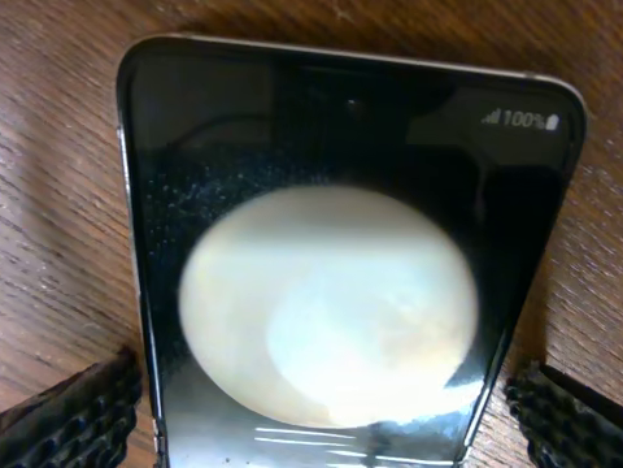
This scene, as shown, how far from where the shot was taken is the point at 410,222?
7.5cm

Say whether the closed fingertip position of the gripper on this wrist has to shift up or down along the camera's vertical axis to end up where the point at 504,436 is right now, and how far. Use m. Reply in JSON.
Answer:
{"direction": "down", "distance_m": 0.019}

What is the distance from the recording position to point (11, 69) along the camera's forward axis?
0.074 meters

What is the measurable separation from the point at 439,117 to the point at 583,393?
0.057 meters

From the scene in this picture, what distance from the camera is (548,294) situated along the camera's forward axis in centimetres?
8.8

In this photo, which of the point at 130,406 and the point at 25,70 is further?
the point at 130,406

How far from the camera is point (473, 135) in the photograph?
0.226 feet

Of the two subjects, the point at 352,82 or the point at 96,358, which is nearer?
the point at 352,82

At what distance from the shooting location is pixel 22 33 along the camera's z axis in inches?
2.82

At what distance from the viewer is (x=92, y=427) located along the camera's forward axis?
3.25 inches

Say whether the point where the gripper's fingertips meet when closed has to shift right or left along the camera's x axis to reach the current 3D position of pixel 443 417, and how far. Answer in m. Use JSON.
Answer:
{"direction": "right", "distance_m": 0.026}

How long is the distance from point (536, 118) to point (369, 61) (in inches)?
1.15

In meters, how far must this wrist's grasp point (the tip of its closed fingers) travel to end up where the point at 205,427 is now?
0.032

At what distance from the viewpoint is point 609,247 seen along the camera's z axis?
83 mm

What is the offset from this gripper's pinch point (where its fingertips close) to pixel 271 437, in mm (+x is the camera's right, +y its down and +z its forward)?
(-14, 14, 4)

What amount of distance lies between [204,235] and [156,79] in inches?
1.08

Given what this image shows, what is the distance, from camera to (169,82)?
0.225ft

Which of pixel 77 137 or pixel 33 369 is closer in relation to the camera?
pixel 77 137

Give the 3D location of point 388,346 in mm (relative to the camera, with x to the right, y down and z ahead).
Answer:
(16, 23, 85)

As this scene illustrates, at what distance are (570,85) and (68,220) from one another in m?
0.097

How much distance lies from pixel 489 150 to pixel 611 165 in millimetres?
27

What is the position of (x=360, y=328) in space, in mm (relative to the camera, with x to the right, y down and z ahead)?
(10, 19, 83)

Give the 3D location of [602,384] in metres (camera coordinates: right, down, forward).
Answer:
(0.072, 0.037, 0.098)

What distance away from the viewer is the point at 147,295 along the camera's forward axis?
0.086 metres
